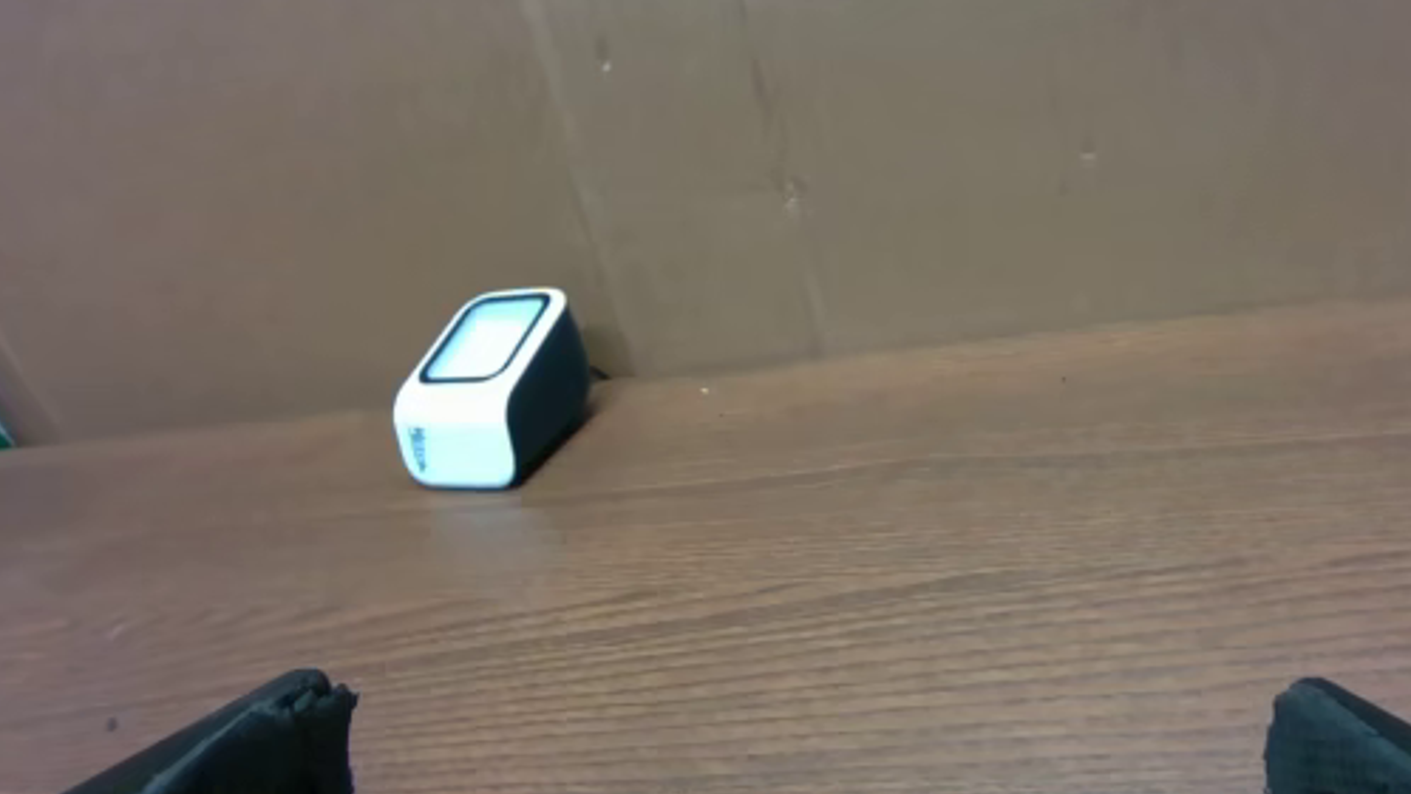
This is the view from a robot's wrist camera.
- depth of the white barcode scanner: 55 centimetres
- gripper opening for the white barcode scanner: 12 centimetres
